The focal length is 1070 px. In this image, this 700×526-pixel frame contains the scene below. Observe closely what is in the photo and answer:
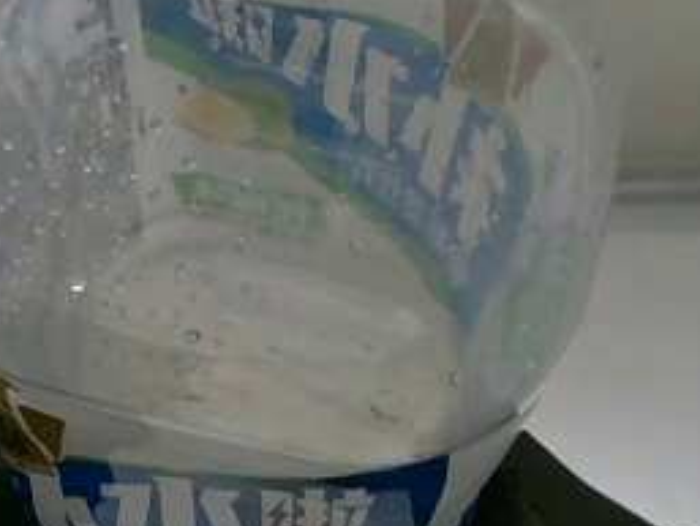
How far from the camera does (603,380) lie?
0.567 metres

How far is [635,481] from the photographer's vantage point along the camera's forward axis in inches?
21.03

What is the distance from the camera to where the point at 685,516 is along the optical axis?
520mm

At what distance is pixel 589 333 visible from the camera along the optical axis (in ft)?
1.912

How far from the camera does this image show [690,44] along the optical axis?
0.553m

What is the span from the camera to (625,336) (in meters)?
0.578

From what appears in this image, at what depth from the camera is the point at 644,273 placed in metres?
0.597
